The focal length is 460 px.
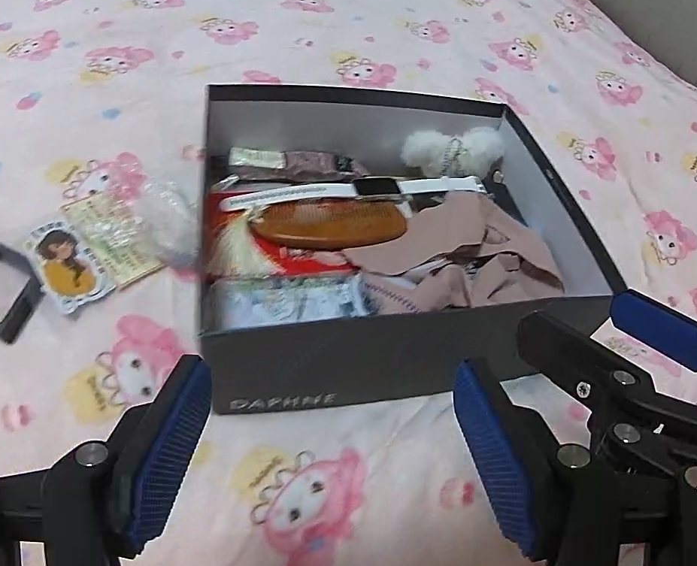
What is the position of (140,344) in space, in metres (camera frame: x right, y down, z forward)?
(-0.150, 0.047, 0.311)

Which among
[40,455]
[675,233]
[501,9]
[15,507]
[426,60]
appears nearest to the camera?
[15,507]

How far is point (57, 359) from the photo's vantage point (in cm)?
28.5

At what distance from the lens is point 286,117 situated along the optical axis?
1.296 feet

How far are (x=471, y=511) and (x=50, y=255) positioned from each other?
36.5 cm

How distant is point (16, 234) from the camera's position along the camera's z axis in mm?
327

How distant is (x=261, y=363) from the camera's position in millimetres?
255

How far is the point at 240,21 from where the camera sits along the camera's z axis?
580 mm

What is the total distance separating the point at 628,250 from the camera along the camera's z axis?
46.9cm

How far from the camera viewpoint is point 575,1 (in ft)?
2.63

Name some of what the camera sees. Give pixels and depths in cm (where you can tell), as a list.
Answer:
- white fluffy keychain (452, 148): 42.3 cm
- clear packet (151, 225)
- pink patterned duvet (106, 19): 52.5 cm
- dark grey shoebox (369, 364): 28.4 cm
- cartoon girl card (68, 267): 32.1 cm
- white smartwatch (377, 189): 39.5 cm

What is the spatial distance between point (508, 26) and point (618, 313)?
0.72m

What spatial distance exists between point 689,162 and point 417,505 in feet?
1.89

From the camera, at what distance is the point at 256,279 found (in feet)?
1.07

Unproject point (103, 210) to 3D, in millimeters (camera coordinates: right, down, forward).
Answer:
(-217, -62, 366)

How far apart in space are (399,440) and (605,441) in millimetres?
227

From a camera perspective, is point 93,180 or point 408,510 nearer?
point 408,510

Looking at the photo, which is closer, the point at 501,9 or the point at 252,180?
the point at 252,180
